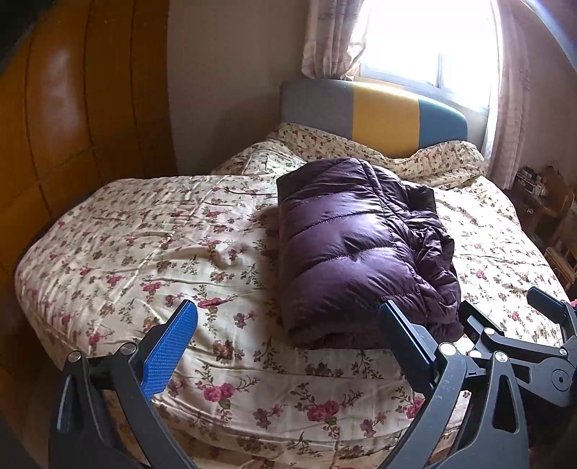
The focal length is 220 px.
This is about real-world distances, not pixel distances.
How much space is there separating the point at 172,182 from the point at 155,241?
0.292m

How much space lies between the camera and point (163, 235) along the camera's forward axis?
379 mm

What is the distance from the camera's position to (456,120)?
87.4 cm

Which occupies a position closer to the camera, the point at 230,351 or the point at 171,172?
the point at 230,351

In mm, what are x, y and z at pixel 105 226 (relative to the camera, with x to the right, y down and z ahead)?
(-461, -36, 420)

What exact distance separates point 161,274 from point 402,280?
0.320m

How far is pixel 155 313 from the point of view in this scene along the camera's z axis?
237mm

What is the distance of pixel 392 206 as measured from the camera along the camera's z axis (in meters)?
0.279

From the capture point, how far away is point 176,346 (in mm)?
85

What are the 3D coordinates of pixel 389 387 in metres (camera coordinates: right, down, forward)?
(0.104, 0.150, 0.174)

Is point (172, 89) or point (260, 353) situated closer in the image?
point (260, 353)

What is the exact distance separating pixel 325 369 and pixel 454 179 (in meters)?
1.205

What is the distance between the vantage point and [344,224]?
0.244 m

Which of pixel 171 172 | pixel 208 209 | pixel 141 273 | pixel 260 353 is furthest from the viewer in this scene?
pixel 171 172

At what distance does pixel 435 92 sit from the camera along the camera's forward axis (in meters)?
0.998

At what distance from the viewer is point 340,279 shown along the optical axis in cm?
18.8

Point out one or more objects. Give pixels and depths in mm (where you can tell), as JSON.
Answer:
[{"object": "floral bedspread", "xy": [151, 245], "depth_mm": 355}, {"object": "purple puffer jacket", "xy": [356, 252], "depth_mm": 215}, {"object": "brown wooden wardrobe", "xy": [72, 108]}]

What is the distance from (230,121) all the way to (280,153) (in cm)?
78.2
